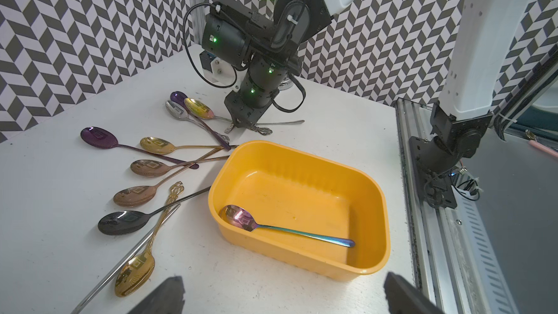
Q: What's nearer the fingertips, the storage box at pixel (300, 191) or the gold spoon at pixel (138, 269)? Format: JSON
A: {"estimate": "gold spoon"}
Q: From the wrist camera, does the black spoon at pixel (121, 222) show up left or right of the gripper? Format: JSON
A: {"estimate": "left"}
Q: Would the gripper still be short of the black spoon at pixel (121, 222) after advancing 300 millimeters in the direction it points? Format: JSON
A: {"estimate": false}
